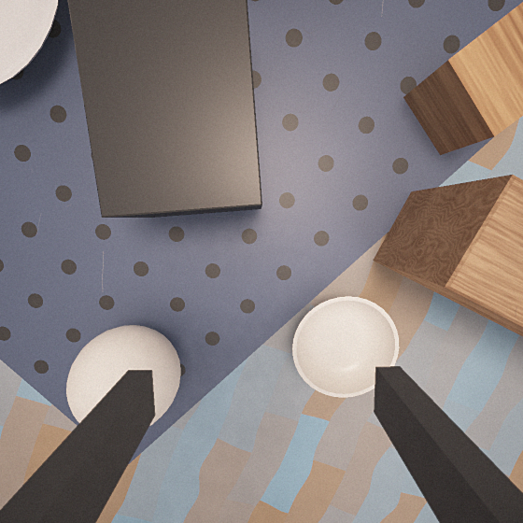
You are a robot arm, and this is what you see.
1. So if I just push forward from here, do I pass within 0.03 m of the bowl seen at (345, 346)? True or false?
False
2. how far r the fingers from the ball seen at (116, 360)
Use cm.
Close to 11.9 cm.
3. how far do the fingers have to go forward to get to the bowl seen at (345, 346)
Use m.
0.133 m.
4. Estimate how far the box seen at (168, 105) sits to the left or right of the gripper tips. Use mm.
Maybe 47 mm to the left.
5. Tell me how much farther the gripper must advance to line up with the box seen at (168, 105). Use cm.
Looks like 5.8 cm.
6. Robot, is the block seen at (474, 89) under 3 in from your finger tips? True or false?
False
